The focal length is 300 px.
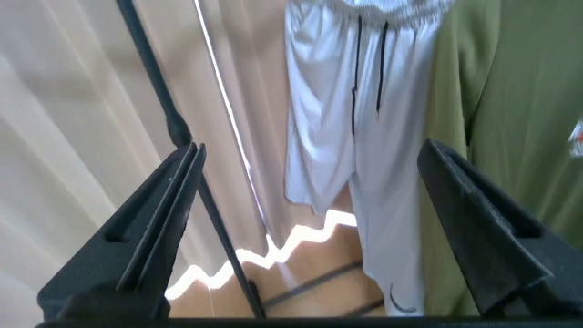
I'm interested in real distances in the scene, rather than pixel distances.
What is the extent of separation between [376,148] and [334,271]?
0.69 m

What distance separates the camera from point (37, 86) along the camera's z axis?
1.914ft

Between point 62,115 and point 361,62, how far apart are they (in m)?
0.62

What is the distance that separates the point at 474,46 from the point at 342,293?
2.960 ft

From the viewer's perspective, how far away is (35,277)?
85.5cm

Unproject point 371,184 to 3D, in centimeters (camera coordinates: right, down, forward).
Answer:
(17.3, 4.3, 62.3)

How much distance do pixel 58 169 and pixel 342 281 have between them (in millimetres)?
926

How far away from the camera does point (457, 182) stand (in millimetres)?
116

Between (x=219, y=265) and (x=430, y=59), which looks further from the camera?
(x=219, y=265)

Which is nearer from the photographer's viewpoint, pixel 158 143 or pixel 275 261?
pixel 158 143

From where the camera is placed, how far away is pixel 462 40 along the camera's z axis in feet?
1.26

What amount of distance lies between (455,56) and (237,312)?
1.01m

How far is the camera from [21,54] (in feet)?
1.79

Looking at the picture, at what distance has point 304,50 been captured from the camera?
0.49 meters

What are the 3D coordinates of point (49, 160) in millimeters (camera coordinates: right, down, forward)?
(-547, -7, 675)

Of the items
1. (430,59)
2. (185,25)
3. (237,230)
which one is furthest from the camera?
(237,230)

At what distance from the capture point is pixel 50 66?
572mm

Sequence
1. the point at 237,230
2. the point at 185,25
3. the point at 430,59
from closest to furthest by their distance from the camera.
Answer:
1. the point at 430,59
2. the point at 185,25
3. the point at 237,230

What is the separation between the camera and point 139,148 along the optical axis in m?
0.72

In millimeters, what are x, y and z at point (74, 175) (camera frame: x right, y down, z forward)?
(-520, 28, 716)

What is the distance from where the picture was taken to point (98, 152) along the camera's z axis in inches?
27.75

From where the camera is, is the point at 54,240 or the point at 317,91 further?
the point at 54,240

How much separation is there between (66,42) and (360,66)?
541mm
